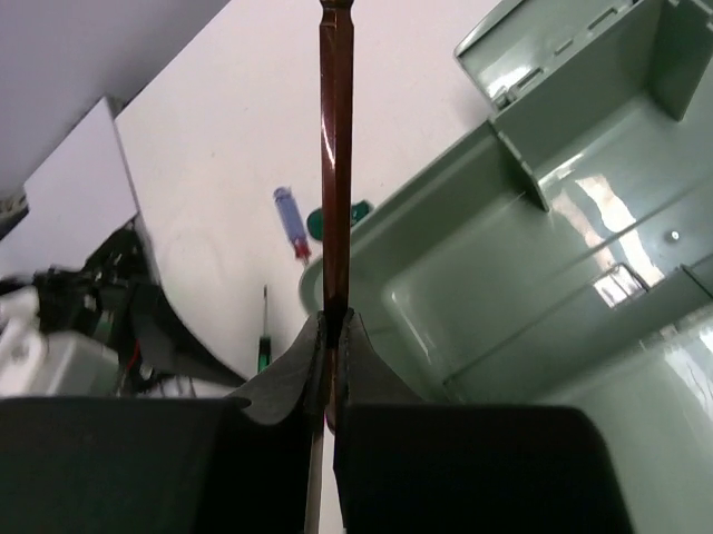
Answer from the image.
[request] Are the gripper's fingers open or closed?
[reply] The gripper's fingers are closed around a thin stick.
[request] What is the distance between the camera and point 668,426 in inches?
[reply] 7.1 inches or so.
[request] the depth at point 309,71 in inches?
[reply] Around 17.4 inches.
[request] For this photo, is point 222,418 or the blue-purple screwdriver at pixel 292,223 closer to the camera?
[reply] I'd say point 222,418.
[request] which is nearer, point 300,401 or point 695,284
[reply] That would be point 300,401.
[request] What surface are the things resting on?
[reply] A white tabletop
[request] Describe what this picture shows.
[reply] A dark gripper holds a long, shiny reddish-brown stick upright in the view, over a white table with a grey-green compartmented box and a few small screwdrivers.
